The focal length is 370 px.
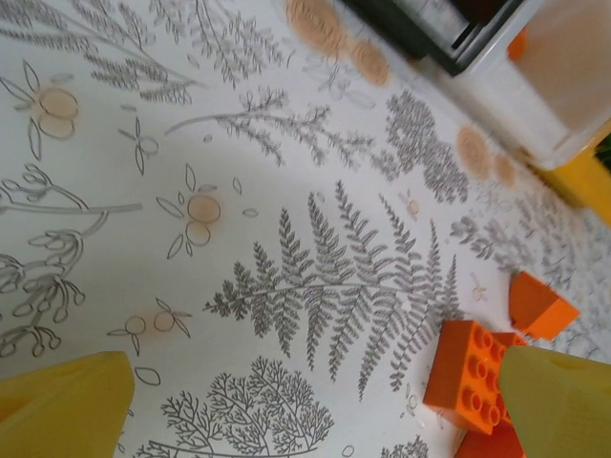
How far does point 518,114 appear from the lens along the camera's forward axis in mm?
248

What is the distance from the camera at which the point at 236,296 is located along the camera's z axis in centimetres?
14.3

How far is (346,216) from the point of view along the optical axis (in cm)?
18.5

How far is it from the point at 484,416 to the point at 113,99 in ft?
0.711

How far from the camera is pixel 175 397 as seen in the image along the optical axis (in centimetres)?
12.3

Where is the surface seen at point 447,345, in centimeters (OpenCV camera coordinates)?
(7.5, 6.3, 20.0)

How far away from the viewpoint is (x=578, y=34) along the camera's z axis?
0.300 metres

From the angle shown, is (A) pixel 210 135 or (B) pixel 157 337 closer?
(B) pixel 157 337

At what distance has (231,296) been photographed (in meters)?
0.142

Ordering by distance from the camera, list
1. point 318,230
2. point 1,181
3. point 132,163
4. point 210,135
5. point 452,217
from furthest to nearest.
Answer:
point 452,217 → point 318,230 → point 210,135 → point 132,163 → point 1,181

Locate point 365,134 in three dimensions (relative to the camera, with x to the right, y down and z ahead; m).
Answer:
(0.031, -0.053, 0.206)

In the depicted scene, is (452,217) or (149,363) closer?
(149,363)

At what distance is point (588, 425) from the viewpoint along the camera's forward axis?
0.066 meters

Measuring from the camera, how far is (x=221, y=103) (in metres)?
0.157

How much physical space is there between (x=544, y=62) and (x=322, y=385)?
329 millimetres

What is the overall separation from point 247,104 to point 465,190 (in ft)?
0.538
